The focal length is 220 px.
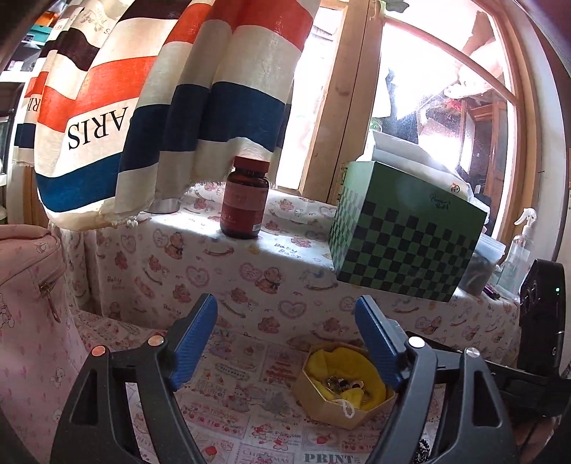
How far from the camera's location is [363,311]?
10.0cm

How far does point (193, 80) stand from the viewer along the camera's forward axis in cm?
15.0

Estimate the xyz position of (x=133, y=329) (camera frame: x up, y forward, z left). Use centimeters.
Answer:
(-13.7, 25.0, 22.5)

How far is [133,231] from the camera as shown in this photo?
268 millimetres

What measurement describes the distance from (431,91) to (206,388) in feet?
4.206

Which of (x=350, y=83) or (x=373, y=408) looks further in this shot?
(x=350, y=83)

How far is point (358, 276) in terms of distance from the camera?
0.752 feet

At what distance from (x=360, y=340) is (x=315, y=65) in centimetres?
51.5

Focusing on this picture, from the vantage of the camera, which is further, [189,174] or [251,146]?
[251,146]

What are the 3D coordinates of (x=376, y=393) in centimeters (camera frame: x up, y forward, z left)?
(-19.2, 20.3, -11.4)

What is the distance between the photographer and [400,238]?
210 mm

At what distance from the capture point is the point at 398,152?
0.219 meters

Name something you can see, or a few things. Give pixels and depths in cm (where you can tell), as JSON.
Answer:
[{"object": "spray bottle", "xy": [518, 253]}, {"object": "striped curtain", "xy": [160, 99], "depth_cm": 15.7}, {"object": "brown pill bottle", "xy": [246, 198], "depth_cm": 26.2}, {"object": "hexagonal cardboard box", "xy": [322, 407], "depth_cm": 17.3}, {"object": "pink bag", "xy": [29, 303]}, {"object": "green checkered box", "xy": [407, 228], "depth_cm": 20.5}]

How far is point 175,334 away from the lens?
2.97 inches

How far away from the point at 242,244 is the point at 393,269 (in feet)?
0.593

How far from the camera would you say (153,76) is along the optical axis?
0.146 m

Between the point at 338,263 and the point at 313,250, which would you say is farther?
the point at 313,250

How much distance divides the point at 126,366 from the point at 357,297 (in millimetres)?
258
